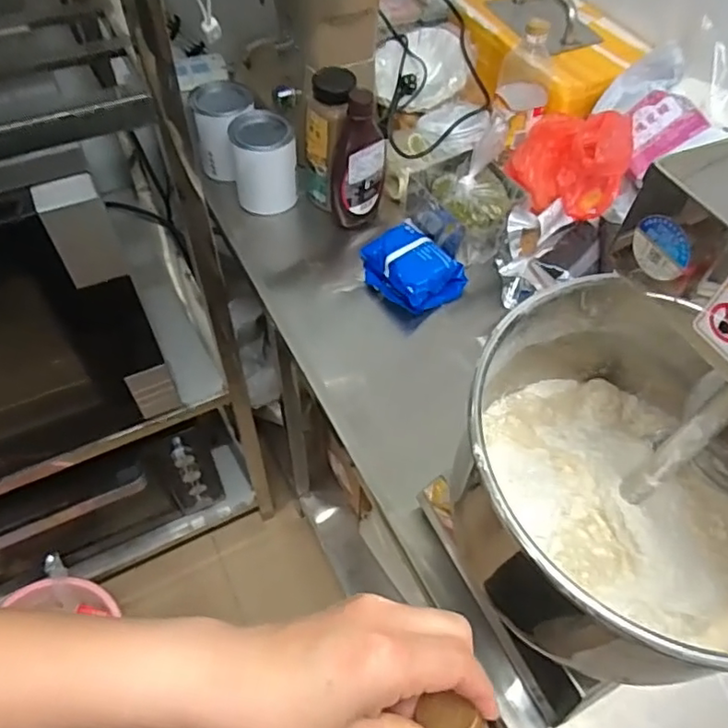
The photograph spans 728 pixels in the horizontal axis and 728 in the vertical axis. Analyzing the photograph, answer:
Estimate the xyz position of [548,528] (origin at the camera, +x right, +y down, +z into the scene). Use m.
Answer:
(0.157, 0.139, 0.502)

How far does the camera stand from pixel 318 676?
0.800ft

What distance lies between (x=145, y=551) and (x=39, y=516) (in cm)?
32.5

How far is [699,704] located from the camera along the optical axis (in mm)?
590

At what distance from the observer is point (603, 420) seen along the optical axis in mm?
579

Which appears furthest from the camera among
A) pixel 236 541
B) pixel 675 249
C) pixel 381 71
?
pixel 236 541

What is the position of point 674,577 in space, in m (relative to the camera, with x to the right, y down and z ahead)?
(0.257, 0.177, 0.490)

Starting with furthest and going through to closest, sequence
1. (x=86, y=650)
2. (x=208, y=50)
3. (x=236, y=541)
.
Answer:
(x=236, y=541) > (x=208, y=50) > (x=86, y=650)

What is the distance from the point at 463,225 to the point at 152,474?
2.441 feet

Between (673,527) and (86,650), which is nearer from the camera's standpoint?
(86,650)

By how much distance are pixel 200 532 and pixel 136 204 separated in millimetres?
764

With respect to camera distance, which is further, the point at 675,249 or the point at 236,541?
the point at 236,541

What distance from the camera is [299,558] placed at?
1.52 metres

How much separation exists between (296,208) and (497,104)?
0.36 m

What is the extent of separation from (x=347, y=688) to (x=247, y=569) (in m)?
1.36

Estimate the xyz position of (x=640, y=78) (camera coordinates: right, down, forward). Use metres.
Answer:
(0.417, -0.430, 0.892)

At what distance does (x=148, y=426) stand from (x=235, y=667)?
807 millimetres

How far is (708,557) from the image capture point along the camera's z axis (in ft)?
1.71

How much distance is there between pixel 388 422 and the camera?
0.75m

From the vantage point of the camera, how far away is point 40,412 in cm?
90.1

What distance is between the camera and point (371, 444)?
732 mm

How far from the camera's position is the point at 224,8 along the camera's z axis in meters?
1.12

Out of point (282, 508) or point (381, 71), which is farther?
point (282, 508)
